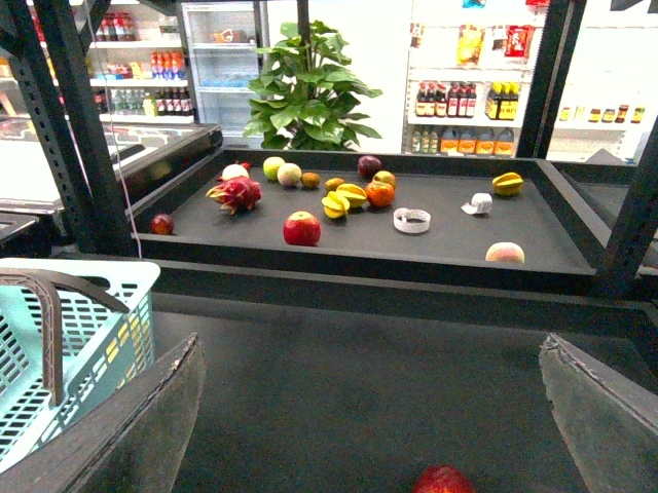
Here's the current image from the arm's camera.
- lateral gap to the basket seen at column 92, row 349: left by 0.259 m
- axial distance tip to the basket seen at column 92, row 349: 0.242 m
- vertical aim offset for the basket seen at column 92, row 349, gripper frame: down by 0.235 m
